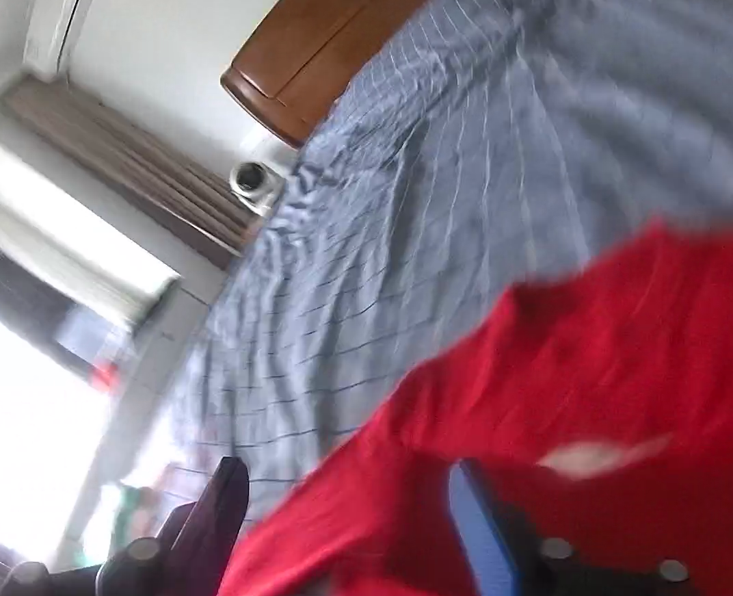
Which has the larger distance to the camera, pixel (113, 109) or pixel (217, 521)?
My answer is pixel (113, 109).

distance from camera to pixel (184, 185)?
I'd estimate 2.43 m.

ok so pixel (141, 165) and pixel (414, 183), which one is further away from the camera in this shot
Probably pixel (141, 165).

